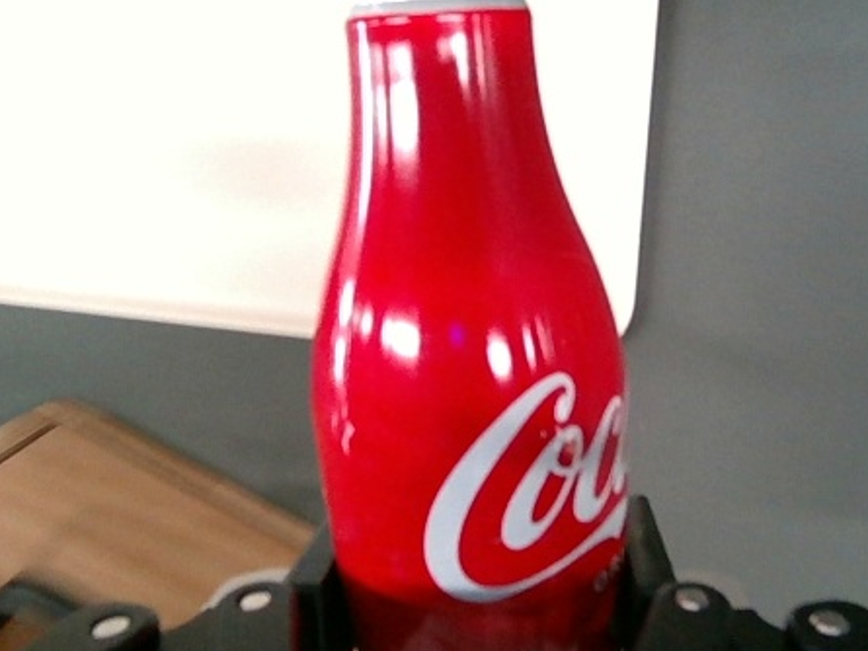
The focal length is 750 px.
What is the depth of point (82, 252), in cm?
37.3
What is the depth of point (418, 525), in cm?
10.7
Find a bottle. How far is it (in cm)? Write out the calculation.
Position in the image: (469, 379)
Opposite edges: (326, 293), (601, 288)
Span in pixels = sqrt((601 - 326)^2 + (293 - 288)^2) = 275 px
Real span: about 4.0 cm
Distance = focal length * real span / span in pixels = 750 * 4.0 / 275 = 10.9 cm
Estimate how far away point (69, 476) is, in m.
0.36
